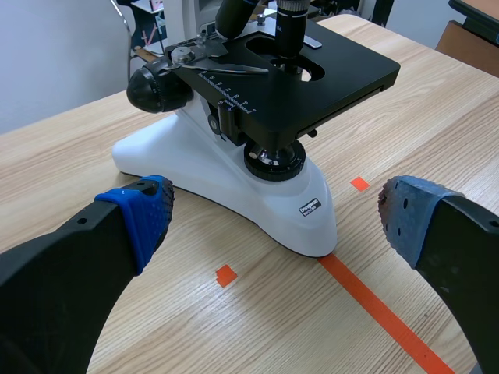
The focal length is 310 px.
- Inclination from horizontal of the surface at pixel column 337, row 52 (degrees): 3 deg
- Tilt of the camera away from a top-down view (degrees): 39 deg
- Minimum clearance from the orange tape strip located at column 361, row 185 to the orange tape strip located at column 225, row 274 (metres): 0.197 m
